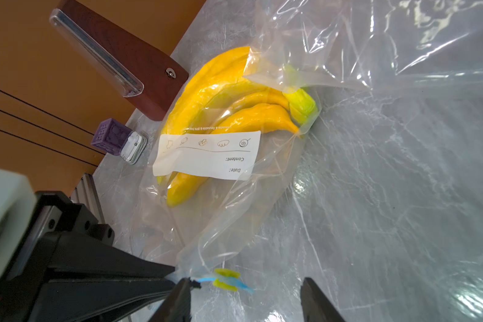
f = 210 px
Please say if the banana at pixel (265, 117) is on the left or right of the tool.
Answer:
I'd say right.
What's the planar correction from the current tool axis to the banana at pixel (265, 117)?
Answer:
The gripper should go 19 millimetres to the right and 39 millimetres up.
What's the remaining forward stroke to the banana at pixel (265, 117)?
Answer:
153 millimetres along the approach axis.
